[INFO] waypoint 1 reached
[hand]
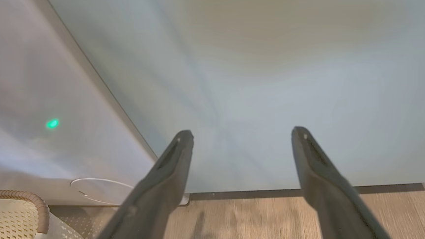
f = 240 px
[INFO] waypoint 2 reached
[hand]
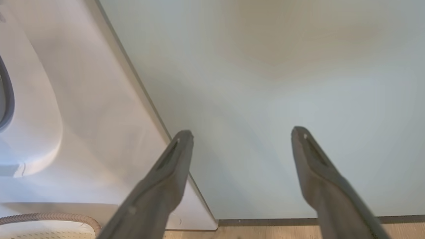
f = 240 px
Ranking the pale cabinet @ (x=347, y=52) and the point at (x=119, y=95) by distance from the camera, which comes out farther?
The point at (x=119, y=95).
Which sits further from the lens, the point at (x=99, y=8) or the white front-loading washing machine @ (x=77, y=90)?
The white front-loading washing machine @ (x=77, y=90).
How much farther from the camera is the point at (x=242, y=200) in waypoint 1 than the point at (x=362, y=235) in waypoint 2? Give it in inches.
15.2 in.
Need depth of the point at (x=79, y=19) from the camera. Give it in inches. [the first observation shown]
~6.4 in.
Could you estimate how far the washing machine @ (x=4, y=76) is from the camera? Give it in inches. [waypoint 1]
~8.2 in.
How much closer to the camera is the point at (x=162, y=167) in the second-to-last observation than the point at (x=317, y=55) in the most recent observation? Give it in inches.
3.7 in.
